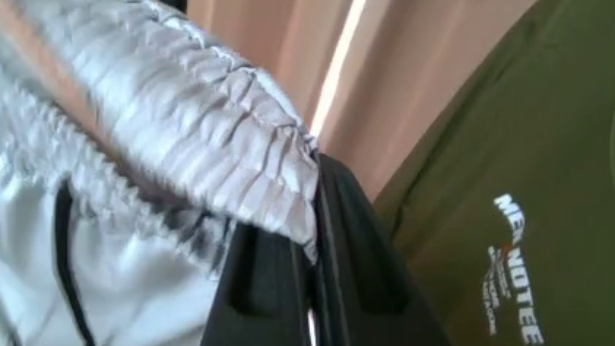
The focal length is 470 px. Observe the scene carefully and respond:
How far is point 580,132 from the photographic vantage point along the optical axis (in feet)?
1.296

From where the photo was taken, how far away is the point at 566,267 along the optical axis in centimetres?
38.8

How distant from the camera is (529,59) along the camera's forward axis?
0.472 metres

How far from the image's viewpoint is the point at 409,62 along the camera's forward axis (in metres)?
0.627

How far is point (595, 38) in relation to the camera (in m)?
0.398

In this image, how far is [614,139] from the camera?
36.4 cm

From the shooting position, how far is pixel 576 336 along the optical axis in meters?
0.366

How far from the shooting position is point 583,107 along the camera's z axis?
0.396 metres

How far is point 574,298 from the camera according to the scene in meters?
0.374
